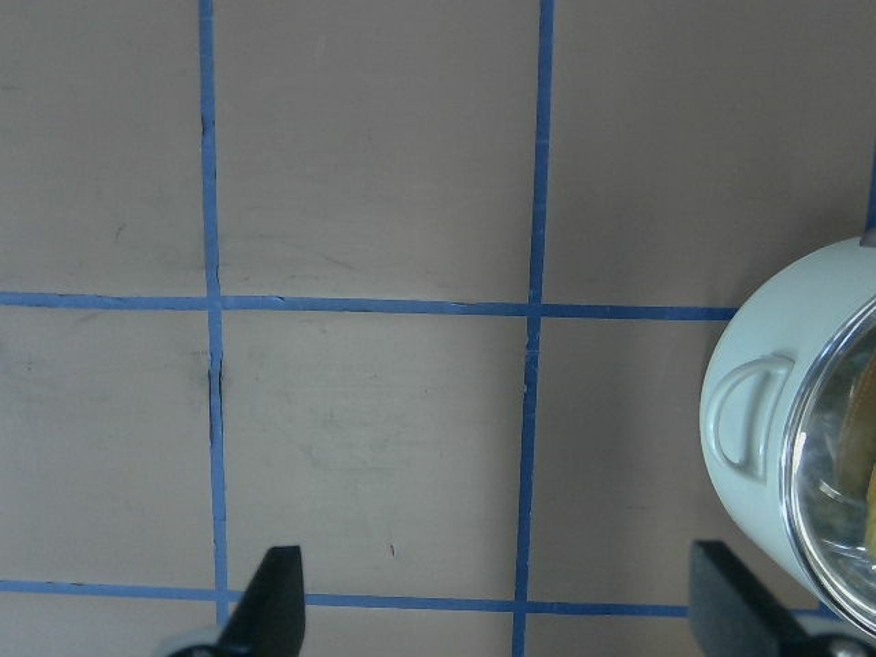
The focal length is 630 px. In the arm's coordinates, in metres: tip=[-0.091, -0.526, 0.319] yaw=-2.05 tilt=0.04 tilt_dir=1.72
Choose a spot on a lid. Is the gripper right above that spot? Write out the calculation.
Lid: pixel (828, 411)
Spot straight below the gripper: (473, 351)
Offset right in the image ≈ 0.193 m
Offset up in the image ≈ -0.012 m
Image right, in the arm's axes = (cos(yaw), sin(yaw)) = (cos(-2.05), sin(-2.05)) = (-0.461, -0.887)
Image up, in the arm's axes = (-sin(yaw), cos(yaw)) = (0.887, -0.461)
Move = offset right × image right + offset up × image up = 0.193 × (-0.461, -0.887) + (-0.012) × (0.887, -0.461) = (-0.100, -0.166) m
Target = tip + move = (-0.091, -0.526) + (-0.100, -0.166) = (-0.191, -0.692) m
Length of the move = √((-0.100)² + (-0.166)²) = 0.194 m
Lined up (within 0.02 m)? 0.194 ≥ 0.02, so no
